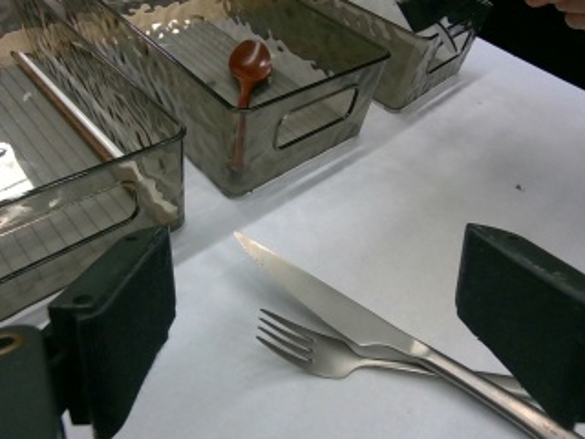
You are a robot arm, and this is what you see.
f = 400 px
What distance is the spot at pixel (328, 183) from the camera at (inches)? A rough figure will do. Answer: Roughly 12 inches.
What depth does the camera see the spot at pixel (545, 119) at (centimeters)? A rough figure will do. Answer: Looks like 44 centimeters.
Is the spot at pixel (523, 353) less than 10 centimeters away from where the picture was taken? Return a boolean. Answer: True
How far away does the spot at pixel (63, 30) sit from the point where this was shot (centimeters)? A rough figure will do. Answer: Depth: 27 centimeters.
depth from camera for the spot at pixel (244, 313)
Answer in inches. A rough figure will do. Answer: Somewhere near 9 inches.
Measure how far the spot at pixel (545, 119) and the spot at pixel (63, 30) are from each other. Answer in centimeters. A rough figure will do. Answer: Roughly 47 centimeters in a straight line.
